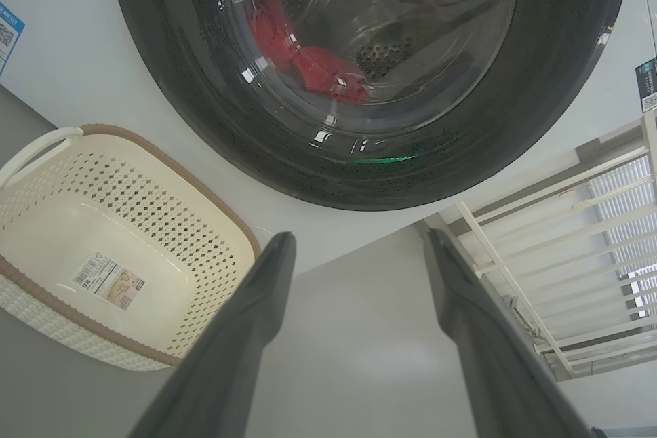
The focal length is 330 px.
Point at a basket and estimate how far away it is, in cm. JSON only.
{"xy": [116, 252], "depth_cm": 46.7}
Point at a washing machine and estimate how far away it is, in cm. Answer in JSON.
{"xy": [348, 79], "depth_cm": 47.1}
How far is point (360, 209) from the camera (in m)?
0.458
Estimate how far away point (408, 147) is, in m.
0.426
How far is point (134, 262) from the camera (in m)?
0.480
